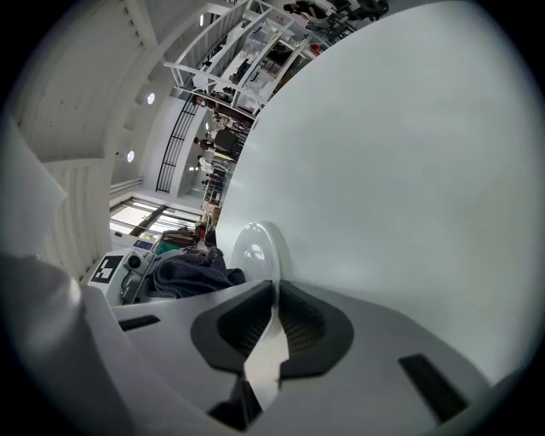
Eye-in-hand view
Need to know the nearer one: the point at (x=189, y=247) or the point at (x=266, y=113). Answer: The point at (x=266, y=113).
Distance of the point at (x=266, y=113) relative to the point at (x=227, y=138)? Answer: 2.80 m.
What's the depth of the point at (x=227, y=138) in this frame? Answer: 2.56 m.
